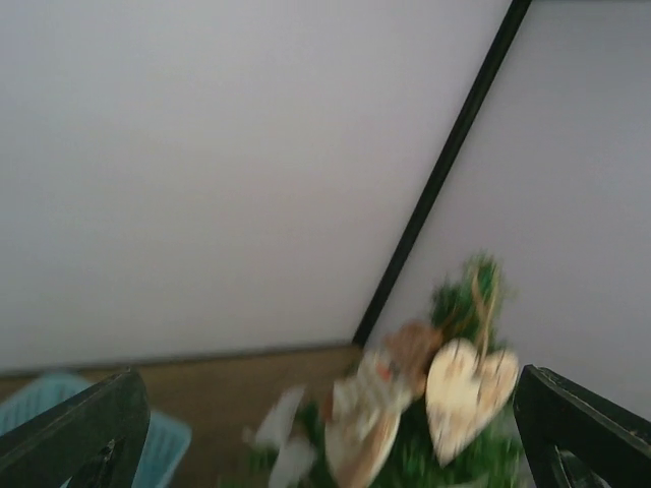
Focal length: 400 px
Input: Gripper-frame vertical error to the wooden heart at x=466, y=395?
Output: The gripper should go 4.6 in down.
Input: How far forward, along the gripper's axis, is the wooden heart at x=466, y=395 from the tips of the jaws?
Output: Looks like 4.5 in.
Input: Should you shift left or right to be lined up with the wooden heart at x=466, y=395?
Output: It's right for the wooden heart at x=466, y=395.
